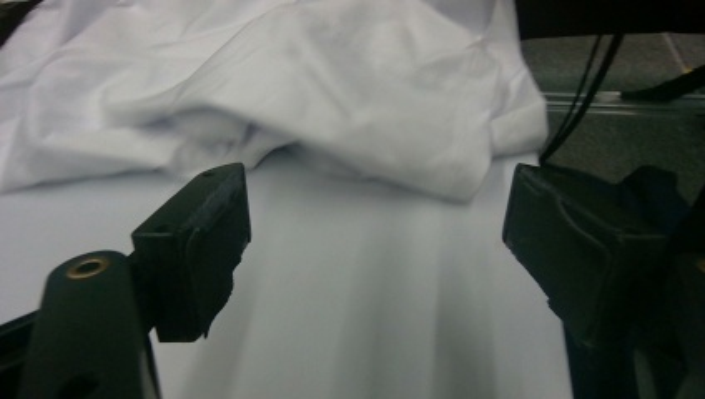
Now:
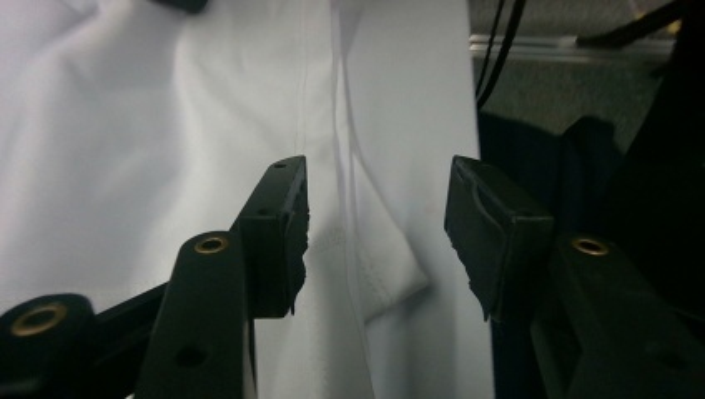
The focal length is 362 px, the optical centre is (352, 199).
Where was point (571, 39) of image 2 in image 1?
[614, 93]
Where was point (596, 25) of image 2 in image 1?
[640, 80]
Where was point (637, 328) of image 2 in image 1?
on the gripper
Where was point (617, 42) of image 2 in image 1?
[665, 96]
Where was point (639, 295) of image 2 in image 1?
on the gripper
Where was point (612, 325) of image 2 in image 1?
on the gripper
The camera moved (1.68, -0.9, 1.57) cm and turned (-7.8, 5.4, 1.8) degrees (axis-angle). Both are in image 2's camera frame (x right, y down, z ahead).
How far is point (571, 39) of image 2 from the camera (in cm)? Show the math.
In image 1: (614, 93)
Lens distortion: small
With the camera's turn undone = (614, 93) rotated by (7.8, -5.4, -1.8) degrees = (573, 38)
Parallax in x = 573 - 571 = 2 px, too small to triangulate
Estimated depth: about 108.0 cm
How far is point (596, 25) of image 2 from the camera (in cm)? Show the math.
In image 1: (640, 80)
Lens distortion: small
With the camera's turn undone = (640, 80) rotated by (7.8, -5.4, -1.8) degrees = (597, 24)
Parallax in x = 597 - 596 = 1 px, too small to triangulate
Estimated depth: about 107.2 cm
